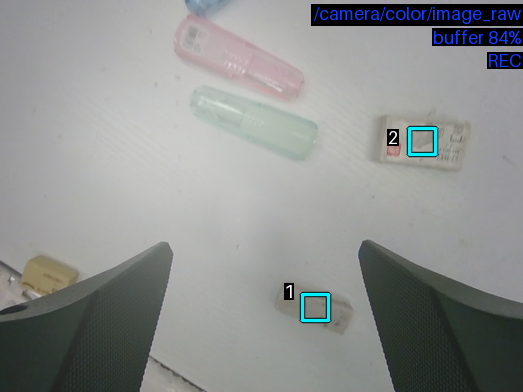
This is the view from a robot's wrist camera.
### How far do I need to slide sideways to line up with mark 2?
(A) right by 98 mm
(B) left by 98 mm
(A)

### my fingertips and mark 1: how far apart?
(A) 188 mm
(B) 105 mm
(B)

